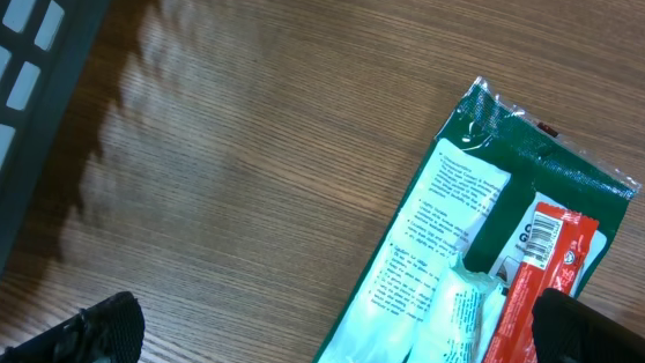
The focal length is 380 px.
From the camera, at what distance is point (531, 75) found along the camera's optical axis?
25.8cm

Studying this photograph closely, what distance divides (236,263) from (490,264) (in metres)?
0.17

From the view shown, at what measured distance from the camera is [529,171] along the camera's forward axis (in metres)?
0.24

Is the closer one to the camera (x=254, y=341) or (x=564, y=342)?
(x=564, y=342)

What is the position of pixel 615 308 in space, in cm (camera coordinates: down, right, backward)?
(8.5, 19.8, -24.1)

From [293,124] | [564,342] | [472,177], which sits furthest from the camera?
[293,124]

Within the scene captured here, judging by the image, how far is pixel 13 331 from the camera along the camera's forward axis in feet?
0.82

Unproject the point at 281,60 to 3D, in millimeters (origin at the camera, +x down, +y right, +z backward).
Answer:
(-84, -28, -264)

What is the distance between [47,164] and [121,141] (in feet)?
0.17

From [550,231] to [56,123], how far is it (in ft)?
1.06

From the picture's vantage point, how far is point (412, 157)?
25.4cm

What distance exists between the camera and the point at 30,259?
255mm

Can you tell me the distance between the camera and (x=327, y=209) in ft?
0.83

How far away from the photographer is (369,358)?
0.22m

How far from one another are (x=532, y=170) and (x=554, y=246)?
0.06 m

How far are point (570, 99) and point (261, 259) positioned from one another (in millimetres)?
242

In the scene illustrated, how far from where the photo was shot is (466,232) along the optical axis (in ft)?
0.76

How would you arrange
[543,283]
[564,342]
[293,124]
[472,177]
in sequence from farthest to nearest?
[293,124] → [472,177] → [543,283] → [564,342]

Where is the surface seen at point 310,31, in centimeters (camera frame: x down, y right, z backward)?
(-10.6, -0.8, -26.6)

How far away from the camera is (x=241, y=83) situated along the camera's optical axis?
263mm

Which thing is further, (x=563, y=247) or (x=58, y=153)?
(x=58, y=153)

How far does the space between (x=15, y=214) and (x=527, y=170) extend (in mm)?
337

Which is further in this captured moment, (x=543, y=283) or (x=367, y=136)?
(x=367, y=136)
